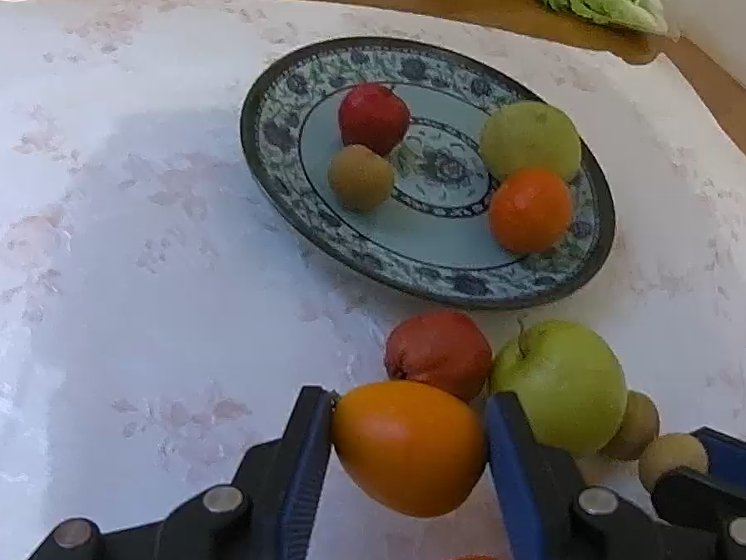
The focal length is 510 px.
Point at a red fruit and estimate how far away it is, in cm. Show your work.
Position in the image: (439, 355)
Opposite edges: (390, 333), (491, 367)
Size in the image = sqrt((491 - 390)**2 + (367 - 333)**2) = 107 px
Actual size ~ 3.3 cm
Distance from the camera = focal length * actual size / size in the image = 510 * 3.3 / 107 = 15.7 cm
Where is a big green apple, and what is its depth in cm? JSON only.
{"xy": [561, 387], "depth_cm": 14.0}
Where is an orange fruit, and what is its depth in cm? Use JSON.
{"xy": [410, 447], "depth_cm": 10.7}
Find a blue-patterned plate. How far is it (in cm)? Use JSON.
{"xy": [559, 278], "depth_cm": 20.0}
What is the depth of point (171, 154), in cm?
19.9
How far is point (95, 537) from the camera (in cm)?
6.5
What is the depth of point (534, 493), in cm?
8.2
